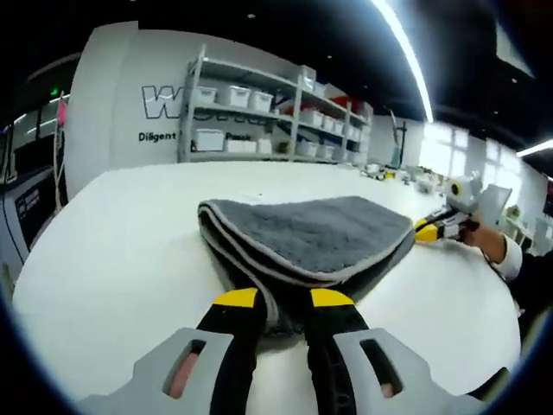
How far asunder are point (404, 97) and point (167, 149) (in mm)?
5329

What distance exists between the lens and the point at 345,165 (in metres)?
1.362

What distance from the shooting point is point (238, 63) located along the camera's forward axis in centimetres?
219.4

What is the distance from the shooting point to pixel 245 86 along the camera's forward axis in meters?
2.361

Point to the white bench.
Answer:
[112,242]

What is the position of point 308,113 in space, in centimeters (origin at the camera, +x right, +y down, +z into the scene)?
(48.0, -158.7, 283.4)

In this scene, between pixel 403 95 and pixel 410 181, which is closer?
pixel 410 181

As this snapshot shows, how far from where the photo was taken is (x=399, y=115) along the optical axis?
4693 mm

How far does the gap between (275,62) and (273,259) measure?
360.1 centimetres

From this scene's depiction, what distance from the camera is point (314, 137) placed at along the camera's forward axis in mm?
3806

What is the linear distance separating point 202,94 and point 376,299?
7.509 ft

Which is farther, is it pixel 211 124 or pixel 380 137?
pixel 380 137

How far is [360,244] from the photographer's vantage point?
17.6cm

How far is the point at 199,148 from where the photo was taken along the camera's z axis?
2006mm

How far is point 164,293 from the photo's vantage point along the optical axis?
12.2 cm

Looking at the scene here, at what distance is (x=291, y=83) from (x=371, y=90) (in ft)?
9.109

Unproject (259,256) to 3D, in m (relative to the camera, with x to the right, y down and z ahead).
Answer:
(-0.014, 0.034, 0.123)

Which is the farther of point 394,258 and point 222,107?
point 222,107

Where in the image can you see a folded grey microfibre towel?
[315, 238]
